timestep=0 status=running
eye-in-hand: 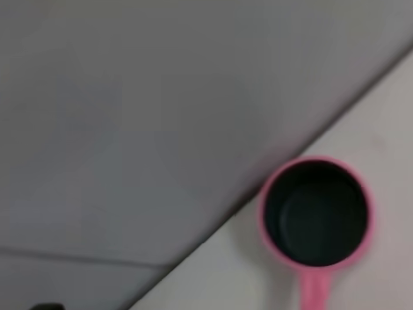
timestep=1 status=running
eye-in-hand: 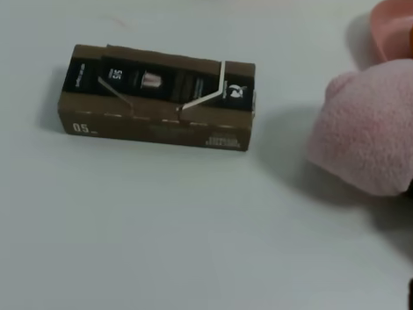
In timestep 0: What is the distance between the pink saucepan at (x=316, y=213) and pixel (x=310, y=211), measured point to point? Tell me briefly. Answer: It's about 5 mm.
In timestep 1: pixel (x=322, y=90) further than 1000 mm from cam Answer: no
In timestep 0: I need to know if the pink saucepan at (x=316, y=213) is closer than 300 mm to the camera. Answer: no
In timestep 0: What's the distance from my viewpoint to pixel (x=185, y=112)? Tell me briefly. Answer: It's 304 mm away.
